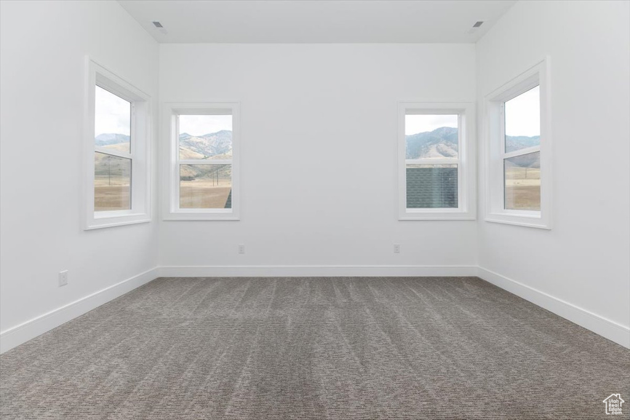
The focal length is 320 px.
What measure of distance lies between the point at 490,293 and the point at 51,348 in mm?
3913

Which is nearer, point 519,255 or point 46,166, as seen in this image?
point 46,166

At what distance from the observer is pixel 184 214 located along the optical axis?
169 inches

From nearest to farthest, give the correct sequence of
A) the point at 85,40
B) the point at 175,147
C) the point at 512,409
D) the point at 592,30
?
1. the point at 512,409
2. the point at 592,30
3. the point at 85,40
4. the point at 175,147

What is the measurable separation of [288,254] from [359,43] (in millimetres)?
2975

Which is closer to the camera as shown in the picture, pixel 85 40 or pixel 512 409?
pixel 512 409

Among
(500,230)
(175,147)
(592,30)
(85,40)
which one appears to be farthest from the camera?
(175,147)

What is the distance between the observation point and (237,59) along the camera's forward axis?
14.1ft

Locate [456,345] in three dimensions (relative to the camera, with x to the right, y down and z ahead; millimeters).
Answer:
(957, 917, 2180)

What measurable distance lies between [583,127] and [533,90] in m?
1.05

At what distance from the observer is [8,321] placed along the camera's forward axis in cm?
218

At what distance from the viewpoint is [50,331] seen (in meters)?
2.47

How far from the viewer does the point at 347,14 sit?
3629mm

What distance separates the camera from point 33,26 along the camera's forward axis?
7.78 ft

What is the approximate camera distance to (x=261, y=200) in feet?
14.1

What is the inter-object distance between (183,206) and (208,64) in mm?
1953

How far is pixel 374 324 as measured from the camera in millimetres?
2570

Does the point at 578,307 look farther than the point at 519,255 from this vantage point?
No

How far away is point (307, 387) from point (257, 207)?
288 centimetres

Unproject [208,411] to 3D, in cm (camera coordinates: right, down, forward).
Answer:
(-49, 93, 149)

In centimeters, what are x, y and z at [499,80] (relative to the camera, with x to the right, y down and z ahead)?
(216, -152, 376)

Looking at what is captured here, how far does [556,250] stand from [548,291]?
401 mm

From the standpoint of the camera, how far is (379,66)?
14.1 feet
